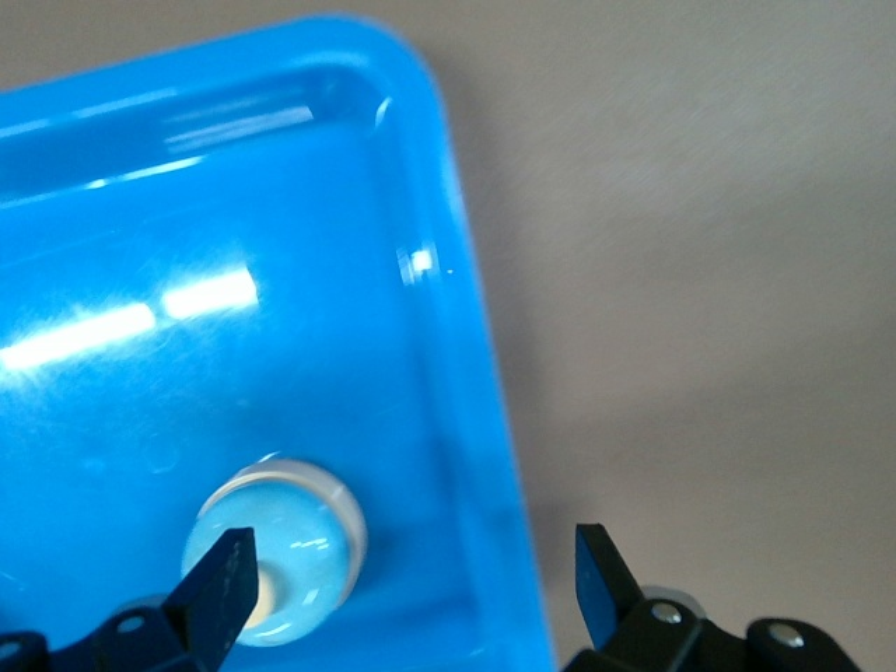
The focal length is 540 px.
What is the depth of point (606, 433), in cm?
20.8
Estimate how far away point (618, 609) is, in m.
0.11
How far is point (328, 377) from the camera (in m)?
0.21
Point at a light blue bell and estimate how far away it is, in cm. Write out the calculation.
Location: (287, 546)
Endpoints: (227, 483), (331, 613)
Apparent span = √((331 - 227)² + (613 - 483)²) = 166 px
Real span ≈ 6.1 cm
Depth = focal length · real span / apparent span = 540 · 6.1 / 166 = 19.8 cm
